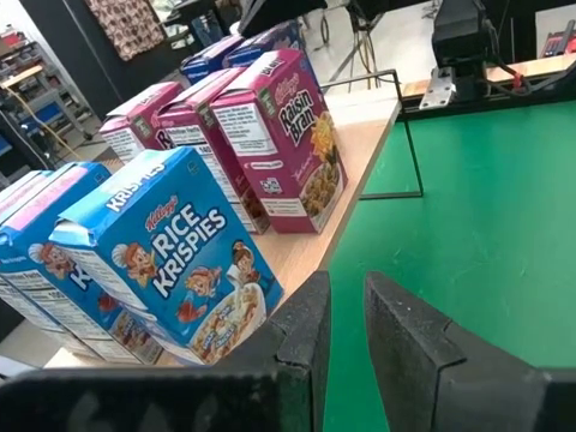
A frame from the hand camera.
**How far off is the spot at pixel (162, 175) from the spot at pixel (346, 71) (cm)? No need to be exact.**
364 cm

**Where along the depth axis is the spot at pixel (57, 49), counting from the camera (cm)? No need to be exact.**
473 cm

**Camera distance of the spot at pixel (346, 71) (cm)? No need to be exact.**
353 cm

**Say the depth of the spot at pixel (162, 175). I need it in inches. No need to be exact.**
8 in

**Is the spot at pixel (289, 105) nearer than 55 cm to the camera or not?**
yes

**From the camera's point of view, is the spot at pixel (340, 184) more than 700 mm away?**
no

